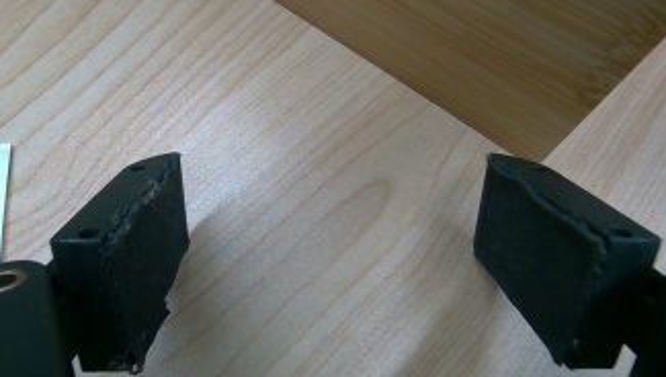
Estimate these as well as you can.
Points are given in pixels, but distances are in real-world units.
dist pixel x=130, y=228 to pixel x=603, y=207 = 0.074 m
measured depth of pixel x=130, y=228 = 0.066 m
pixel x=664, y=46/pixel x=308, y=177 closer to camera = pixel x=308, y=177
viewer distance to pixel x=505, y=25 = 0.094 m
pixel x=308, y=177 ↔ pixel x=664, y=46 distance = 0.115 m
